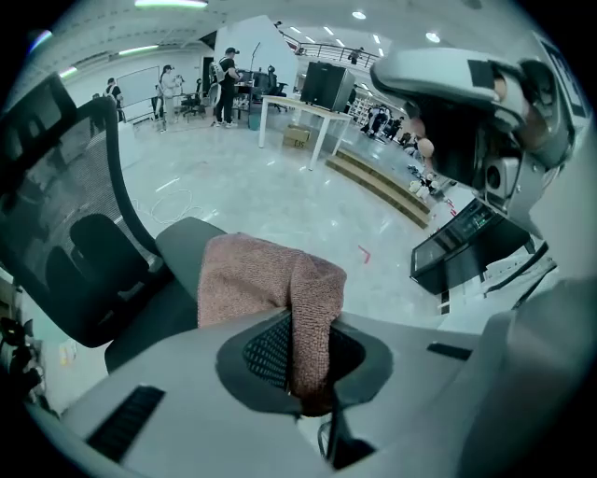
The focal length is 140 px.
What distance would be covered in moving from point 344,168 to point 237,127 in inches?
97.21

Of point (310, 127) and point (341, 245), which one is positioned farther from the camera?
point (310, 127)

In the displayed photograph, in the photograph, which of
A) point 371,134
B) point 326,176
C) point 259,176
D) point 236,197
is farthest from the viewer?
point 371,134

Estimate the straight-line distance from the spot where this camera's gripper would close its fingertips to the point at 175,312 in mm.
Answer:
419

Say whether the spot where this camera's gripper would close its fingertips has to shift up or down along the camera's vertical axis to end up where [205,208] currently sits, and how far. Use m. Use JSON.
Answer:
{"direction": "up", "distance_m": 0.308}

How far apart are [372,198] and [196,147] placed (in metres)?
2.746

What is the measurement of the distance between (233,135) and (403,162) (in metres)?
4.082

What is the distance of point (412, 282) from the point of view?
1.123m

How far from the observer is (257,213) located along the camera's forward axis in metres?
1.189

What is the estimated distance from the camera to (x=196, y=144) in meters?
1.757

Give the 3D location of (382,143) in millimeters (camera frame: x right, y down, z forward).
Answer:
(2860, -3200, 3817)

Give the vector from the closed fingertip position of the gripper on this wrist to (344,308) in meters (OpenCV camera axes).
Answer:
(0.309, 0.433, 0.770)

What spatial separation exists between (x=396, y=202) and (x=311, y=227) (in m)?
1.510

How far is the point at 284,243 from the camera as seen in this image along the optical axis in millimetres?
1069

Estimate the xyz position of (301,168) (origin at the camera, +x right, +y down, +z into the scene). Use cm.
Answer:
(4.6, -94.4, 180.3)

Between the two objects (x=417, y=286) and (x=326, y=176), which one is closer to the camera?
(x=417, y=286)

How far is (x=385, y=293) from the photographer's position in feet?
3.287

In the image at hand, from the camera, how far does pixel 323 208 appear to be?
4.618 feet

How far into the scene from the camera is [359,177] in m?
1.892

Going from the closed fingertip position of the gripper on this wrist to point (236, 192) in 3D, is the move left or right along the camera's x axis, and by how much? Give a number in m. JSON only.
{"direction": "left", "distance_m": 0.612}

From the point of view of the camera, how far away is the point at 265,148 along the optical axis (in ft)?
6.453

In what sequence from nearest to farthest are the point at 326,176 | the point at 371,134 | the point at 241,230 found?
1. the point at 241,230
2. the point at 326,176
3. the point at 371,134

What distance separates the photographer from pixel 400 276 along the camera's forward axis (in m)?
1.130

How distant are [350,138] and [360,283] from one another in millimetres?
3340

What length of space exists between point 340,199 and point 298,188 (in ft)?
1.658

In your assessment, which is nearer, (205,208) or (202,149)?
(205,208)

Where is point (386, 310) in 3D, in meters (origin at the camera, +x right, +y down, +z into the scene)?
(0.686, 0.567, 0.920)
